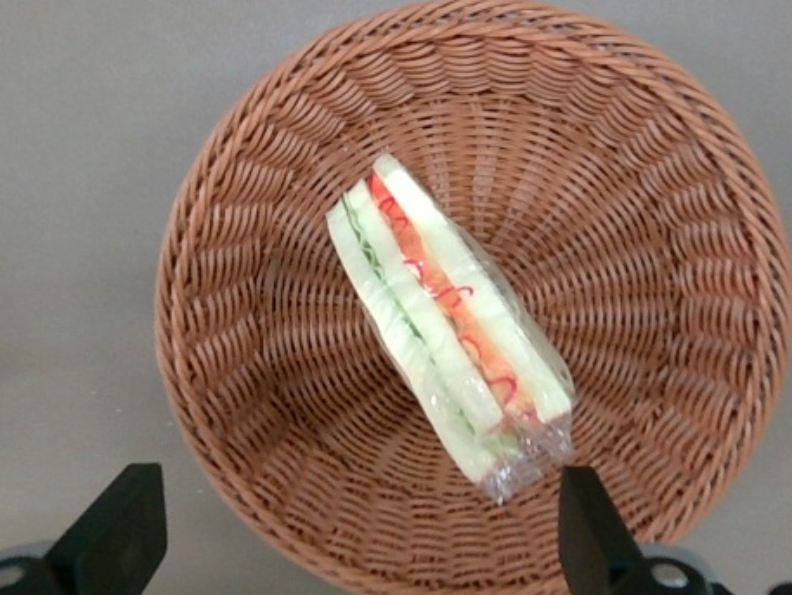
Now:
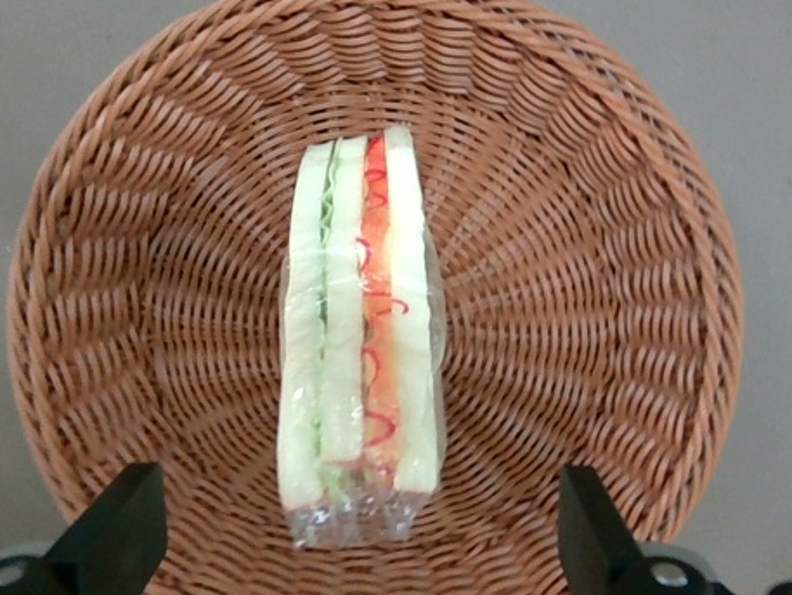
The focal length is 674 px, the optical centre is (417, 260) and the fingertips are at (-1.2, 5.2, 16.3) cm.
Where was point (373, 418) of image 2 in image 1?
[496, 384]
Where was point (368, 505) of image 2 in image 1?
[529, 446]
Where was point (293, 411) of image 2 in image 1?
[438, 413]
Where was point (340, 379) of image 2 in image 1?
[455, 371]
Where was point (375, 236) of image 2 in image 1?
[416, 252]
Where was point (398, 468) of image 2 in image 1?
[535, 407]
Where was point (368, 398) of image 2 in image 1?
[483, 372]
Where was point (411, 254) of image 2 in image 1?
[449, 247]
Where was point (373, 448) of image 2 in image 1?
[509, 404]
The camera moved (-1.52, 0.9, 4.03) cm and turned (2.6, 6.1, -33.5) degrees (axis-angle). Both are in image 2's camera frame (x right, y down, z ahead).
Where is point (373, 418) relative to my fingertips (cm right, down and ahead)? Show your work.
Same point in image 1: (496, 384)
Lens distortion: small
Without the rotation = (496, 384) rotated by (-2.6, -6.1, 33.5) degrees = (337, 417)
Parallax in x = 337 - 373 = -36 px
Pixels from centre = 337 - 417 = -80 px
Depth = (focal length * move right - pixels from centre * move ahead) / parallax = (674 * (-1.52) - (-80) * 4.03) / (-36) = (-1024.48 - (-322.4)) / (-36) = -702.08 / (-36) = 19.5 cm
Right of the camera = (x - centre x) * depth / focal length = (373 - 417) * 19.5 / 674 = -1.3 cm
Down from the camera = (y - centre y) * depth / focal length = (418 - 260) * 19.5 / 674 = 4.6 cm
From the fingertips = (right, down, depth) - fingertips = (-1.3, 4.6, 19.5) - (-1.2, 5.2, 16.3) = (-0.1, -0.6, 3.2) cm
If I closed now, would that point be between the fingertips? no
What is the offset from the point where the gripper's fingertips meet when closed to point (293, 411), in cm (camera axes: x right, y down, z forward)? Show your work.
Same point in image 1: (438, 413)
Lens distortion: small
Without the rotation = (438, 413) rotated by (-2.6, -6.1, 33.5) degrees = (271, 411)
Parallax in x = 271 - 293 = -22 px
Pixels from centre = 271 - 417 = -146 px
Depth = (focal length * move right - pixels from centre * move ahead) / parallax = (674 * (-1.52) - (-146) * 4.03) / (-22) = (-1024.48 - (-588.38)) / (-22) = -436.1 / (-22) = 19.8 cm
Right of the camera = (x - centre x) * depth / focal length = (293 - 417) * 19.8 / 674 = -3.6 cm
Down from the camera = (y - centre y) * depth / focal length = (411 - 260) * 19.8 / 674 = 4.4 cm
From the fingertips = (right, down, depth) - fingertips = (-3.6, 4.4, 19.8) - (-1.2, 5.2, 16.3) = (-2.4, -0.8, 3.5) cm
If I closed now, would that point be between the fingertips? no
